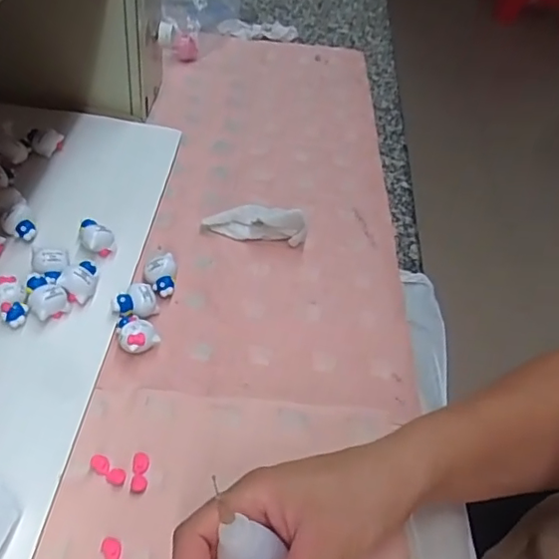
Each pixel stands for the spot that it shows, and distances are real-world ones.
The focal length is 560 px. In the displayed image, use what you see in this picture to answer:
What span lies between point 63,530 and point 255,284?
0.23 m

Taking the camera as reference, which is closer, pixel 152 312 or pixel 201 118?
pixel 152 312

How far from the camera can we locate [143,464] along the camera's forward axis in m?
0.34

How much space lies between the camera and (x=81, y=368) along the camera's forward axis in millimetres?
372

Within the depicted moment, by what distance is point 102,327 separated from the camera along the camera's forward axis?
394mm

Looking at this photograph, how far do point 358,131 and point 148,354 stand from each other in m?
0.38

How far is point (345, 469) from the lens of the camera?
288 mm

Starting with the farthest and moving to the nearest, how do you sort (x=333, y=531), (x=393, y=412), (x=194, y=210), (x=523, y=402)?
(x=194, y=210), (x=393, y=412), (x=523, y=402), (x=333, y=531)

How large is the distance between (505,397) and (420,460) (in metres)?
0.09

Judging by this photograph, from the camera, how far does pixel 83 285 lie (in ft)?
1.29

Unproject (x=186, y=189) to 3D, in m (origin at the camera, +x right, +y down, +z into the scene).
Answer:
(-0.089, -0.085, 0.522)

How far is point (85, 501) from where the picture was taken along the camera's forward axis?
31.5 centimetres

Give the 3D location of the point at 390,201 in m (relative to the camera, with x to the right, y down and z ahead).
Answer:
(0.106, -0.076, 0.553)

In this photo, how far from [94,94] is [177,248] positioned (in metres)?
0.21

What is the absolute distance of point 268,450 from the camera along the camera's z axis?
1.151 ft

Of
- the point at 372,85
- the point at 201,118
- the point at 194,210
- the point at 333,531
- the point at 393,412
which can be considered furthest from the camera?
the point at 372,85

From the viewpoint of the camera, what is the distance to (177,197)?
51.1 centimetres

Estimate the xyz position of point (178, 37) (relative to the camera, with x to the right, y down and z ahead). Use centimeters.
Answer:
(-12.6, -29.8, 68.0)

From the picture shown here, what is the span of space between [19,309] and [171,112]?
32.2 cm

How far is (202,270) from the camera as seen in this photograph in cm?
45.6

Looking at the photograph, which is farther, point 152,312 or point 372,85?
point 372,85

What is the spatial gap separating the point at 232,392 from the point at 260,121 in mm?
347

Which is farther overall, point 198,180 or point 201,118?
point 201,118
